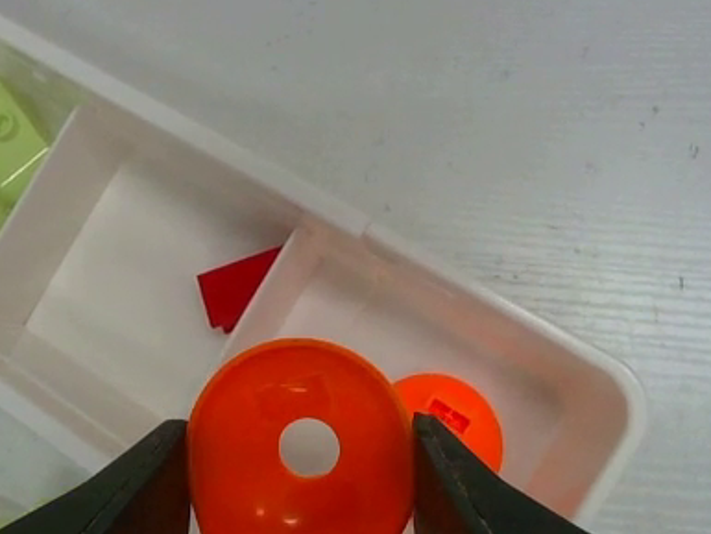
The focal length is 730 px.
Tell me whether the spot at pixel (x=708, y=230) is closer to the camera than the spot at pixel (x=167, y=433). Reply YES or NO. NO
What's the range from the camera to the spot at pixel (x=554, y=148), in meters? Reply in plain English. From where the picture was taken, the spot at pixel (x=554, y=148) is about 0.255 m away.
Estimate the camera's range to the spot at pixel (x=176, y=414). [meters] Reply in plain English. The range from the camera to the spot at pixel (x=176, y=414) is 0.252 m.
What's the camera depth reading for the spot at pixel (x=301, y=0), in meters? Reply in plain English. The distance between the camera and the spot at pixel (x=301, y=0) comes out to 0.281 m.
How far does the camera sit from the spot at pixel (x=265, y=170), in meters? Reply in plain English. As far as I can tell, the spot at pixel (x=265, y=170) is 0.203 m from the camera.
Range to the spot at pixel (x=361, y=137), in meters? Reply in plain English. The spot at pixel (x=361, y=137) appears at a camera distance of 0.267 m.
